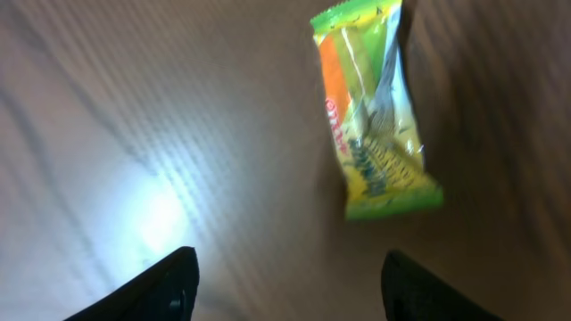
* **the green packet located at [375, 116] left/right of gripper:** Right
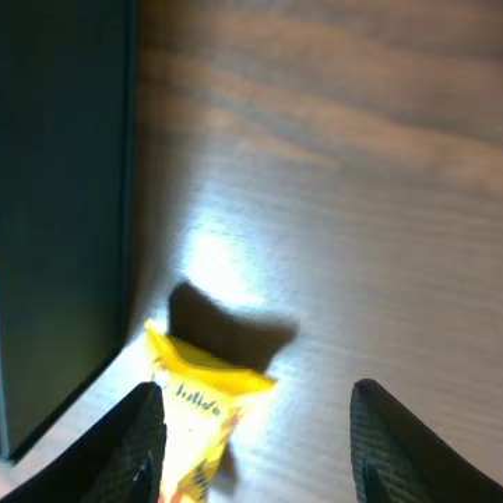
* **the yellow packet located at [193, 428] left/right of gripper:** Left
